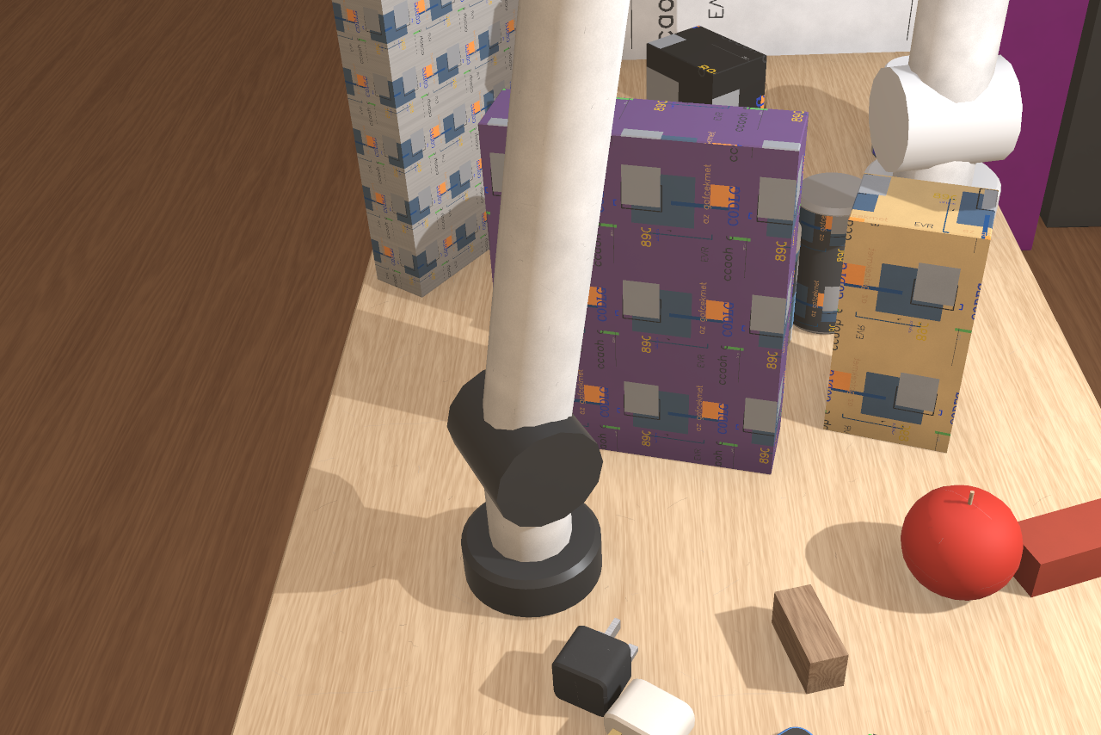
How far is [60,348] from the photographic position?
2379mm

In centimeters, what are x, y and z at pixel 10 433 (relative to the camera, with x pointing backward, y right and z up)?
(-217.6, -97.9, -11.9)

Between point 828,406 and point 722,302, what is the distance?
0.16 metres

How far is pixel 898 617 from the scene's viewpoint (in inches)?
30.31

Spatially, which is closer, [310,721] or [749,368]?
[310,721]

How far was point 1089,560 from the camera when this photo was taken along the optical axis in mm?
773

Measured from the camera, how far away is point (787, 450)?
900mm

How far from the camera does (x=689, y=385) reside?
0.85 meters

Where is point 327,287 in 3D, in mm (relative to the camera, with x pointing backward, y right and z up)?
(-2506, -466, 168)

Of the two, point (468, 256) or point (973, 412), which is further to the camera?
point (468, 256)

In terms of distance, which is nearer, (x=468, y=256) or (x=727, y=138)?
(x=727, y=138)

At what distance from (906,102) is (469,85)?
38.3 cm

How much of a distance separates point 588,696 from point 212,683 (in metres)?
1.15

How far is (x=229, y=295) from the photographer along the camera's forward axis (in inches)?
98.35

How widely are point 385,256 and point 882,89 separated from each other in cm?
48.0

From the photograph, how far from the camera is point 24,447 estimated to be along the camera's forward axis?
2.14m

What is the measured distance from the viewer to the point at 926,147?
1.07 meters
